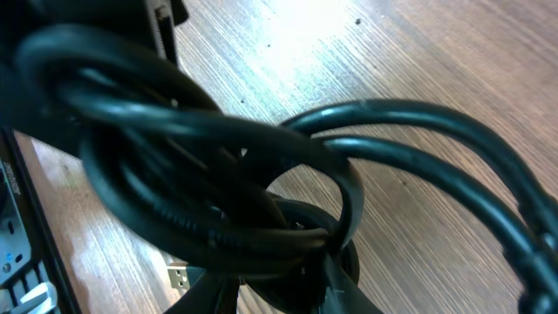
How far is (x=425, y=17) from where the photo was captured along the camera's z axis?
231 millimetres

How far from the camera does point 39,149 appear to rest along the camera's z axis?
13.30 inches

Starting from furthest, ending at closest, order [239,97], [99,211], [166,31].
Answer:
[99,211], [239,97], [166,31]

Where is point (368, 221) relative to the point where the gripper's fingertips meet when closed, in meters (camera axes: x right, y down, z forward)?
(0.071, 0.016, 0.123)

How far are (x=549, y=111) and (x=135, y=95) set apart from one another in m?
0.260

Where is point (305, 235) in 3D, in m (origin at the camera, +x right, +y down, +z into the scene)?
(0.009, 0.023, 0.083)

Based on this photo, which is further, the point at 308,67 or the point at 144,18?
the point at 308,67

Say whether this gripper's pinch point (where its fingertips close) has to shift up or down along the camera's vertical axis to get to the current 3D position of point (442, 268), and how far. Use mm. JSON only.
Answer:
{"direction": "down", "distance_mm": 44}

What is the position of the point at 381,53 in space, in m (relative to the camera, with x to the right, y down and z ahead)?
(0.089, -0.086, 0.237)

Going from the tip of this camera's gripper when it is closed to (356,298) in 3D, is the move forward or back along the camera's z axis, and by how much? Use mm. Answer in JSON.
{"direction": "back", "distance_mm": 34}

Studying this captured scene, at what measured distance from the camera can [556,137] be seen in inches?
7.57

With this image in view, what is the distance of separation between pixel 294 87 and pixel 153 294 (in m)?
0.230

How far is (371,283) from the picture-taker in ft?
0.689

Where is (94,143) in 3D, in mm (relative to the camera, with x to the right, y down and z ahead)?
(-42, -3, 65)

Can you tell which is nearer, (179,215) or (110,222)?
(179,215)

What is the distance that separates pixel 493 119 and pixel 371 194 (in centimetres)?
10.2

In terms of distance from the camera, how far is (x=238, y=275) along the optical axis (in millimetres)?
70

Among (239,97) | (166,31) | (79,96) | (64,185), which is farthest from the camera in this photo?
(64,185)

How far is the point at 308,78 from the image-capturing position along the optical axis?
252 millimetres

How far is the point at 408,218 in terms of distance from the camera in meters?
0.210

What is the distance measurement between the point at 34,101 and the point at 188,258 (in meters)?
0.050

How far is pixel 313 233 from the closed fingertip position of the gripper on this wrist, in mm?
18

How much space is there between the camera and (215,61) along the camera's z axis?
283mm

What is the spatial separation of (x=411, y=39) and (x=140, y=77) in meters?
0.235

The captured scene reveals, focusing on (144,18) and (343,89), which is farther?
(343,89)

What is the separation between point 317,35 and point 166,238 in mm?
241

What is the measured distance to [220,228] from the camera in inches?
2.61
